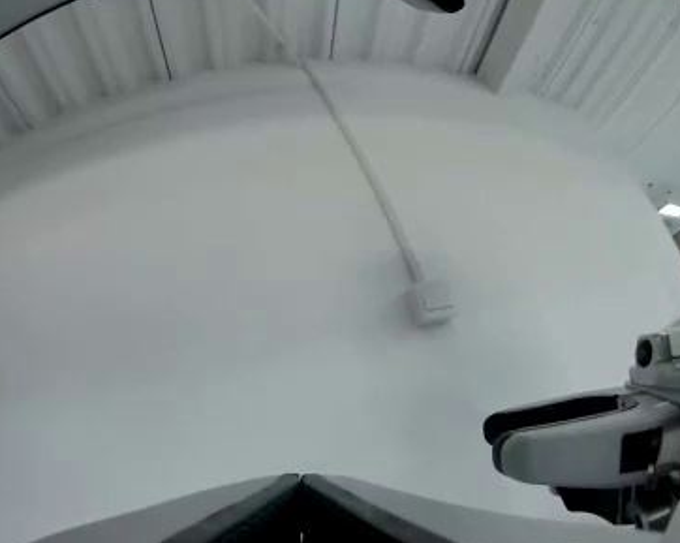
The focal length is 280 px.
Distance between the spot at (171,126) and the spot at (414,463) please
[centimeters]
114.4 centimeters

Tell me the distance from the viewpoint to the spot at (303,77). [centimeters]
106.0 centimeters

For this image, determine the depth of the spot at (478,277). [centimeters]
67.8 centimeters

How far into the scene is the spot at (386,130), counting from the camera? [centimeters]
92.4 centimeters

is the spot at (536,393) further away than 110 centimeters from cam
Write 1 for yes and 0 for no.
0

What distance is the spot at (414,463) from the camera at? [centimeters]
44.2 centimeters

